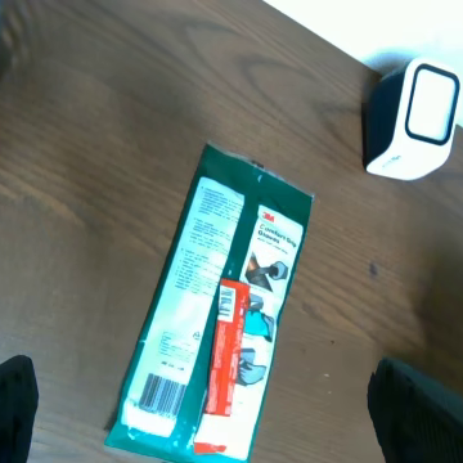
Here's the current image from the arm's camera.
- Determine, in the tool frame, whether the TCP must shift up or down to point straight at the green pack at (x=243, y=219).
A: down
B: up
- A
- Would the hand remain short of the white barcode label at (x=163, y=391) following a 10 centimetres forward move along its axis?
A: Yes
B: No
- A
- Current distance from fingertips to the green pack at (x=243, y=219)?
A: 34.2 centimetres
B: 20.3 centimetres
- A
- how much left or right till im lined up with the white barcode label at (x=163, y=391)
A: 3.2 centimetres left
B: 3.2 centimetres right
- A
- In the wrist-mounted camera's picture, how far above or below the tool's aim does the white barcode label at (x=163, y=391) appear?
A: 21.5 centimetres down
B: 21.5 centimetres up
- A
